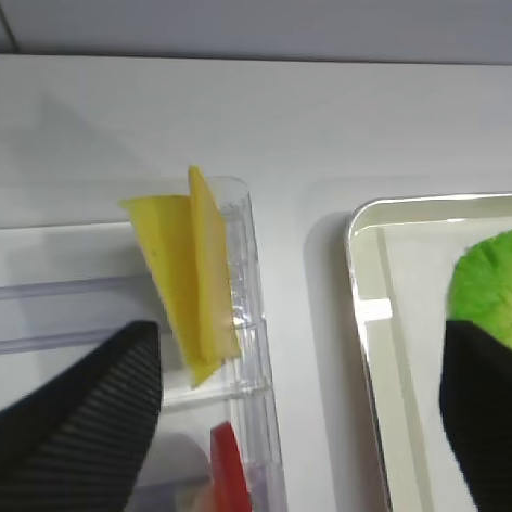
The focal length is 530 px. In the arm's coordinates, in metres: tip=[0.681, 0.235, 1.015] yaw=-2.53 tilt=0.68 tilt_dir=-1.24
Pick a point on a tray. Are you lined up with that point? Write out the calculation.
Tray: at (406, 243)
Going straight down, the gripper lands at: (227, 375)
Error right in the image ≈ 0.111 m
Error up in the image ≈ 0.082 m
Image right, in the arm's axes = (cos(yaw), sin(yaw)) = (cos(-2.53), sin(-2.53)) = (-0.819, -0.574)
Image up, in the arm's axes = (-sin(yaw), cos(yaw)) = (0.574, -0.819)
Move = error right × image right + error up × image up = 0.111 × (-0.819, -0.574) + 0.082 × (0.574, -0.819) = (-0.044, -0.131) m
Goal = tip + move = (0.681, 0.235) + (-0.044, -0.131) = (0.637, 0.104) m
Distance to move = √((-0.044)² + (-0.131)²) = 0.138 m
Lined up (within 0.02 m)? 0.138 ≥ 0.02, so no
